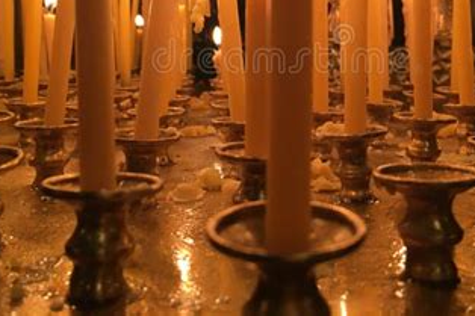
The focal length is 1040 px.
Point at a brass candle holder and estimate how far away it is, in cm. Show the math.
Location: (100, 236)
Opposite edges: (91, 309), (120, 173)
Span in pixels = sqrt((120 - 91)^2 + (309 - 173)^2) = 139 px
Real span ≈ 5.8 cm
Depth = focal length * real span / span in pixels = 1040 * 5.8 / 139 = 43.4 cm
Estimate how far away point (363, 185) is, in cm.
56.4
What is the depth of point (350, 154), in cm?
55.7
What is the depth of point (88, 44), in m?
0.437
